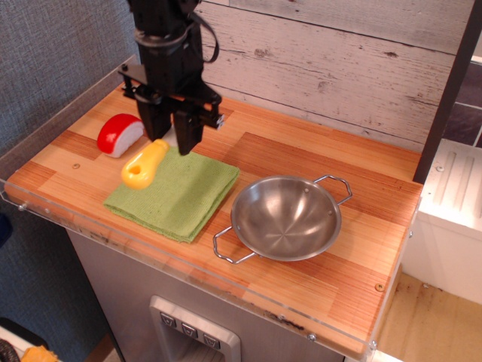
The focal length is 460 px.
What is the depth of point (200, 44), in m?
0.38
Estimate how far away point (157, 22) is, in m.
0.33
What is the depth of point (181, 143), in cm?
39.8
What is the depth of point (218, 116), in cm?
37.1
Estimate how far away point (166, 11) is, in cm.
32.3
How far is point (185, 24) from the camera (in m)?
0.35
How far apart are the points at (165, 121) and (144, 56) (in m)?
0.08
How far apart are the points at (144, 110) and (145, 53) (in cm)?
5.6
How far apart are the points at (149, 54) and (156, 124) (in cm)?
7.3
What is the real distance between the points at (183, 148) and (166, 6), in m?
0.12
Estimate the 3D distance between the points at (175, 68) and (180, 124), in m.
0.05
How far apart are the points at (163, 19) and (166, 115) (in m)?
0.11
